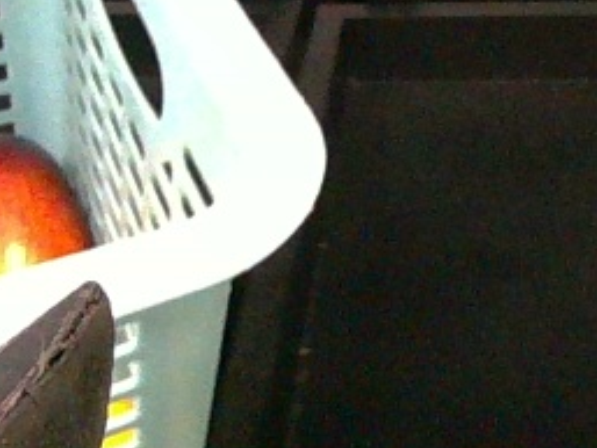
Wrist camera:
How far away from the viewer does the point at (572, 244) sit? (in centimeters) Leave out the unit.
67.7
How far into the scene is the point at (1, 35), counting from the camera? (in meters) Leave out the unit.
0.429
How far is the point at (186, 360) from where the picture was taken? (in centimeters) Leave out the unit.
23.0
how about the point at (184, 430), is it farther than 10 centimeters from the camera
yes
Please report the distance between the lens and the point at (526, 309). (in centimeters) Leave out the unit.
63.2
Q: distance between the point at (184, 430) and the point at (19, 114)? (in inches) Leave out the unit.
8.7
